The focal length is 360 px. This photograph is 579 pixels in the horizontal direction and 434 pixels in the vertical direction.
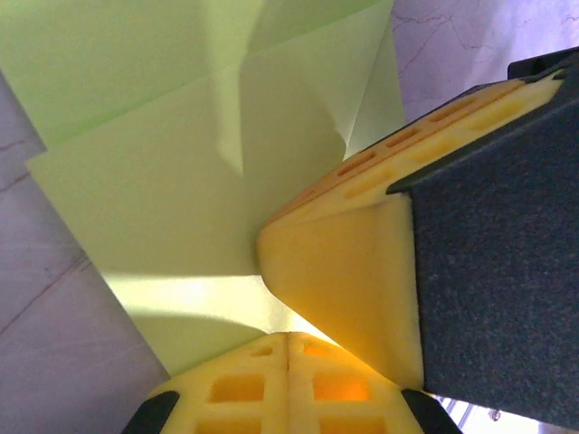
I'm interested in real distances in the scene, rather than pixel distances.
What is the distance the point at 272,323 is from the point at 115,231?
4.5 centimetres

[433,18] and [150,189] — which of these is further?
[433,18]

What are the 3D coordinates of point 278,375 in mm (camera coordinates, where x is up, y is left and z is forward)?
(-30, 1, 68)

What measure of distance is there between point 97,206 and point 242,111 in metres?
0.034

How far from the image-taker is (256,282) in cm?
8.3

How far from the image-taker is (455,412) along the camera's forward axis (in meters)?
0.200

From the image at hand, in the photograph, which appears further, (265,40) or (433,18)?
(433,18)

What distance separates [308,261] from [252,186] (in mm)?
22

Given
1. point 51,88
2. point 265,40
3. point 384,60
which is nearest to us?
point 51,88

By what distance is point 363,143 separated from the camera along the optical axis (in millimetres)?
102

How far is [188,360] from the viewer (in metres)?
0.074

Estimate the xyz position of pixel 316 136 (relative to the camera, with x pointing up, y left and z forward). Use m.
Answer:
(0.020, -0.008, 0.088)

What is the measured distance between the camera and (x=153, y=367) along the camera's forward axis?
7.1cm

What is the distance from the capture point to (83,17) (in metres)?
0.053

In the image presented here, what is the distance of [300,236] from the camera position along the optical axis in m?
0.066

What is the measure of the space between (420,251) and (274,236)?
3.0cm

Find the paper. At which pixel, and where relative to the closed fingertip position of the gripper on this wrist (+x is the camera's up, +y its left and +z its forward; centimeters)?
(163,172), offset (4.3, 2.3, -2.9)

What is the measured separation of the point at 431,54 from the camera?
0.391ft
